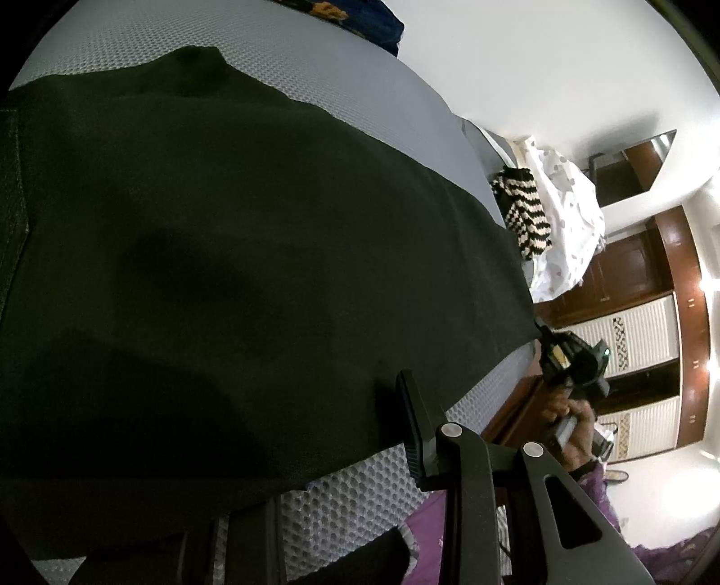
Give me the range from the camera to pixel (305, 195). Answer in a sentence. The camera is separated from pixel (305, 195) by 13.1 cm.
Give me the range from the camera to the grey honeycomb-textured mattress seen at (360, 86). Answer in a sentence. The camera is separated from the grey honeycomb-textured mattress seen at (360, 86) by 24.6 cm.
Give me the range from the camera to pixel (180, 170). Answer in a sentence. The camera is separated from pixel (180, 170) by 8.8 cm.
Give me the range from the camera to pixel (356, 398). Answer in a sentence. The camera is separated from pixel (356, 398) by 11.6 cm.
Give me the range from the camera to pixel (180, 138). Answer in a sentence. The camera is separated from pixel (180, 138) by 8.8 cm.
